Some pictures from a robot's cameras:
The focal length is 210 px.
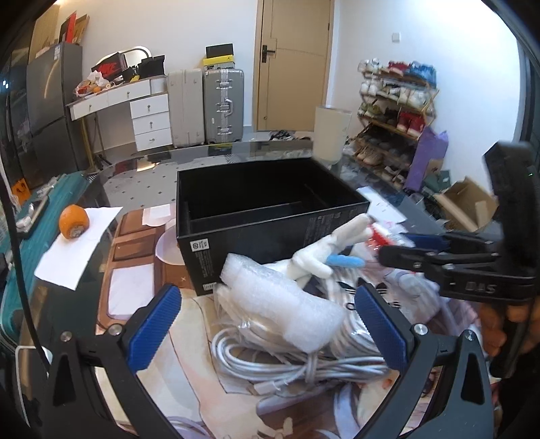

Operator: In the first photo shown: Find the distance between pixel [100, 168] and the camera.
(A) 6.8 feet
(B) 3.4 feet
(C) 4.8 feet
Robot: C
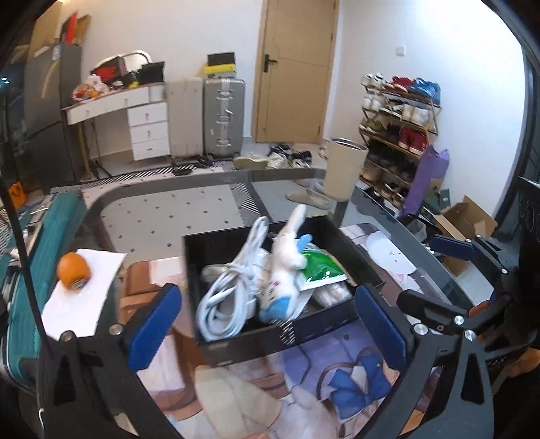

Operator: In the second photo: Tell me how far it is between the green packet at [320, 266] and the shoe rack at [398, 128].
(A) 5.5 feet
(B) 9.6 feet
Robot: A
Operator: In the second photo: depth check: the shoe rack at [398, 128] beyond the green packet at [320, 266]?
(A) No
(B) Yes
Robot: B
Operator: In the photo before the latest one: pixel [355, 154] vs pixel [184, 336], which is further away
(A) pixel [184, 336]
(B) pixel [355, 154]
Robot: B
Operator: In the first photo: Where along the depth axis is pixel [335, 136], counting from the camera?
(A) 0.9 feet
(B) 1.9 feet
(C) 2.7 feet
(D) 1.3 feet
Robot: D
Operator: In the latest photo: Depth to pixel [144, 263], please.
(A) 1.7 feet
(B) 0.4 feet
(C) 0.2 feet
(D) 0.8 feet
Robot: D
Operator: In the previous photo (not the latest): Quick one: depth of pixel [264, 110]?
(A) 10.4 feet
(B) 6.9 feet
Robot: B
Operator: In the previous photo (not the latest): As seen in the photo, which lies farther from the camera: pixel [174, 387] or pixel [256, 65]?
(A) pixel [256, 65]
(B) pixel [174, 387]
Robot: A
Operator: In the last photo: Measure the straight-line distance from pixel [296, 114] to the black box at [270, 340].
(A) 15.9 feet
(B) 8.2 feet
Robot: B
